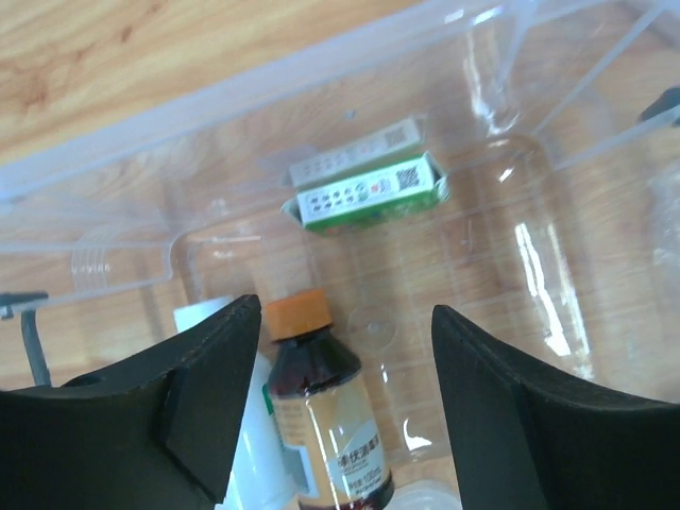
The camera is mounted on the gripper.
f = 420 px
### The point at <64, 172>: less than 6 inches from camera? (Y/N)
Y

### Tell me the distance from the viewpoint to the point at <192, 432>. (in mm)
I'd estimate 88 millimetres.

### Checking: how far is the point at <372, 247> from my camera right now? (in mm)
The point at <372, 247> sits about 208 millimetres away.

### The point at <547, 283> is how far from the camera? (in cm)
The point at <547, 283> sits about 19.3 centimetres away.

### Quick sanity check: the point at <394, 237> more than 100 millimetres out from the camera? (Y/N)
Y

